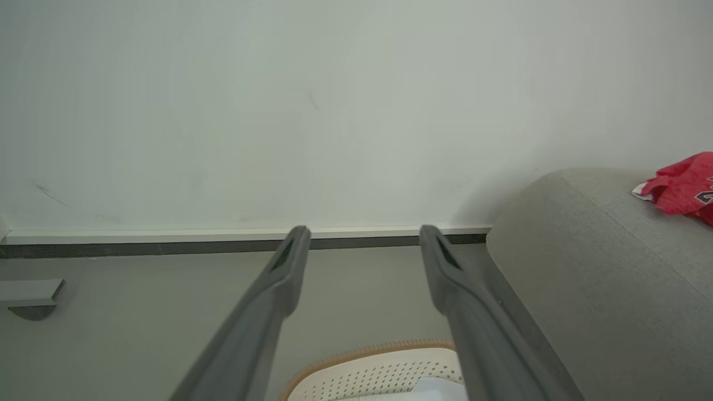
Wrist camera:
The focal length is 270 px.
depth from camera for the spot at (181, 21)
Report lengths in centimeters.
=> about 35.2 cm
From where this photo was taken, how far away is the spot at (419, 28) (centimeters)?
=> about 41.8 cm
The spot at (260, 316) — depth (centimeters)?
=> about 7.0 cm
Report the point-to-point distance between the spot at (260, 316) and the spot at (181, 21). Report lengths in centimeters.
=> about 45.6 cm
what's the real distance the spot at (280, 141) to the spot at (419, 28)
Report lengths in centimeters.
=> about 29.6 cm
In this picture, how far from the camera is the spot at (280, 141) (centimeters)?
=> about 49.2 cm
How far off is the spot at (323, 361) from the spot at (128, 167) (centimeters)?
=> about 46.6 cm
